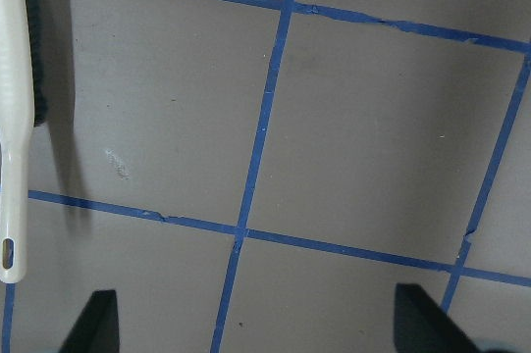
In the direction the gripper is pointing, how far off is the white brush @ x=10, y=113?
I'd say 268 mm.

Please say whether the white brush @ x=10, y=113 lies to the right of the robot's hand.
no

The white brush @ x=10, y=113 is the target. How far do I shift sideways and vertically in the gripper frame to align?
Move 206 mm left and 47 mm up.

